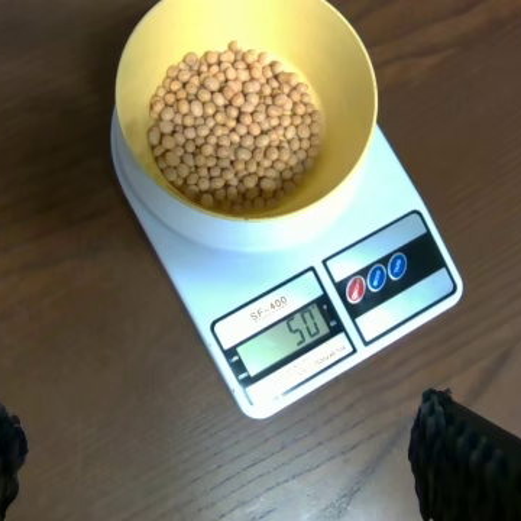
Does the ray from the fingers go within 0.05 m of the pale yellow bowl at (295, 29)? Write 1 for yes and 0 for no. 0
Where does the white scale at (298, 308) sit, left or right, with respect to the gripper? right
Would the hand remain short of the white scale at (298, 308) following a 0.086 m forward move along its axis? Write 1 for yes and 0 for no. 1
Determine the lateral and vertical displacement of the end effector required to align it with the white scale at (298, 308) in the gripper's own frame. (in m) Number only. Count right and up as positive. 0.045, -0.067
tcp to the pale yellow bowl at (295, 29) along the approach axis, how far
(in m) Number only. 0.194
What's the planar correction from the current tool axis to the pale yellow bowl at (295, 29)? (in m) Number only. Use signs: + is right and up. 0.040, 0.074
